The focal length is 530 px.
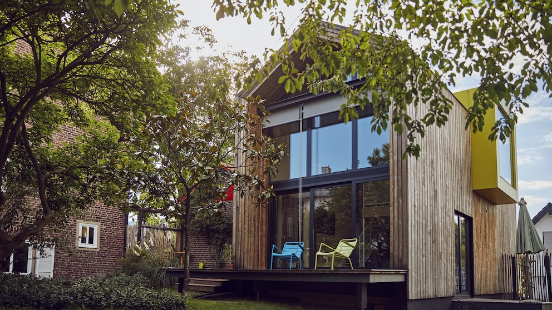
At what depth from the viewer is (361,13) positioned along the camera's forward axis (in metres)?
5.91

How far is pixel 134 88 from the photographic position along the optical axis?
25.8 feet

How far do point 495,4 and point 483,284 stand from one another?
9.94m

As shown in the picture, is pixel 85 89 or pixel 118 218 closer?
pixel 85 89

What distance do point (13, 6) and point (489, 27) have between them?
5325 millimetres

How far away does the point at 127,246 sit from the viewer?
1670 cm

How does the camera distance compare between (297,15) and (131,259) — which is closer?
(297,15)

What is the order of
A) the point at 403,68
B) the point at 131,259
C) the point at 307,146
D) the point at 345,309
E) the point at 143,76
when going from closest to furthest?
the point at 403,68
the point at 143,76
the point at 345,309
the point at 307,146
the point at 131,259

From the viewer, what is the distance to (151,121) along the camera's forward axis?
8320 millimetres

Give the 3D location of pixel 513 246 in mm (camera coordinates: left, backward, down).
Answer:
(-7746, -17203, 2999)

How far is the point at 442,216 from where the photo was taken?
10828 mm

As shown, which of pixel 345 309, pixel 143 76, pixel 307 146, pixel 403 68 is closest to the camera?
pixel 403 68

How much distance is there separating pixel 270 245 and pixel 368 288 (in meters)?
2.82

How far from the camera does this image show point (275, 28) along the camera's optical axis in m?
5.32

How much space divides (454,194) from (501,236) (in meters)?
4.96

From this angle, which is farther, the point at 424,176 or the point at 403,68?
the point at 424,176

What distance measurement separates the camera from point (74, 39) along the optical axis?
7449 millimetres

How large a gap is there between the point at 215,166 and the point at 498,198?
28.5 ft

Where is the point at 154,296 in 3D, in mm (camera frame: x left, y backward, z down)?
(1936, -8453, 2266)

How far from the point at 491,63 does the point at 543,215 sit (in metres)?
21.4

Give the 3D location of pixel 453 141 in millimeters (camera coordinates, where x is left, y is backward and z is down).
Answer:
(-4001, -11891, -294)

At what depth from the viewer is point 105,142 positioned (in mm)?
9492

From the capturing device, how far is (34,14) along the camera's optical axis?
690 cm
